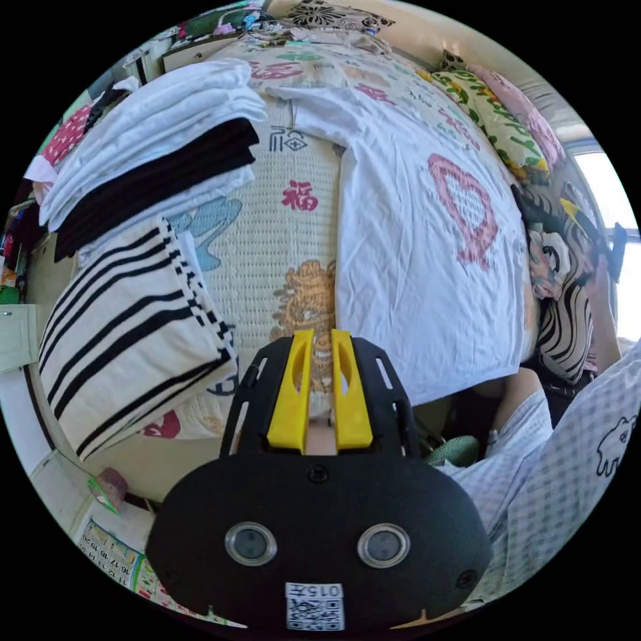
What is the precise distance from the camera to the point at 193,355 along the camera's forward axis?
5.90 inches

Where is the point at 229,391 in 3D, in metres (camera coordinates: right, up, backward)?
(-0.121, -0.081, -0.213)

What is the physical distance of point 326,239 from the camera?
246mm

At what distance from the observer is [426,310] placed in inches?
11.69

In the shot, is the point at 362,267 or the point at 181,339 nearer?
the point at 181,339

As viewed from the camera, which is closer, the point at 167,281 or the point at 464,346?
the point at 167,281

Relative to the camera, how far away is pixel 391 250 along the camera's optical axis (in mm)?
274

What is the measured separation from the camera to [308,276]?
242 millimetres

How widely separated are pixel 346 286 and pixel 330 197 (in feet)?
0.463

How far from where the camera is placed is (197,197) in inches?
7.46

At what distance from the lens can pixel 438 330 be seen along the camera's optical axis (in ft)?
1.003

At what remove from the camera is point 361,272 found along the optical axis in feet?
0.860

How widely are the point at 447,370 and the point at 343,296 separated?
0.860 feet

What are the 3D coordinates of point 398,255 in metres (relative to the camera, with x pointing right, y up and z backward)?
(0.121, 0.117, -0.277)

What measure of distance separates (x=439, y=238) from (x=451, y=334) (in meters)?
0.189

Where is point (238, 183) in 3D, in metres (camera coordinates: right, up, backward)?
(-0.125, 0.208, -0.207)

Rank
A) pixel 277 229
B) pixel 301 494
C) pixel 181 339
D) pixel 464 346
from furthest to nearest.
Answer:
pixel 464 346 > pixel 277 229 > pixel 181 339 > pixel 301 494

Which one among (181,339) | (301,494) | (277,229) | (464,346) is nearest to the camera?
(301,494)

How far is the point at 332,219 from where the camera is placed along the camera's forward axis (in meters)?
0.247

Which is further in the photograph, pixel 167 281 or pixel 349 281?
pixel 349 281

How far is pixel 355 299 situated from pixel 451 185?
1.347 ft

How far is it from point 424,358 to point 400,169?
36.9 cm

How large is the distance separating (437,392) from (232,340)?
37.1cm
